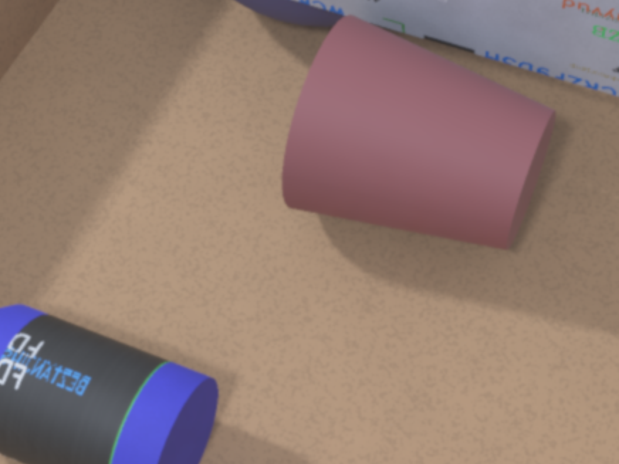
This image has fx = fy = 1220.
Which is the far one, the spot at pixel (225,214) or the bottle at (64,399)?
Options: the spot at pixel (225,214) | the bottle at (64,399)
the spot at pixel (225,214)
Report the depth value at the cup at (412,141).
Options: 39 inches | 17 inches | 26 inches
17 inches
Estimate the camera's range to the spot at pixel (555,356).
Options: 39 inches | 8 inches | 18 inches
18 inches
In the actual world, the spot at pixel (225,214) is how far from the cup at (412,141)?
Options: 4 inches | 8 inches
4 inches
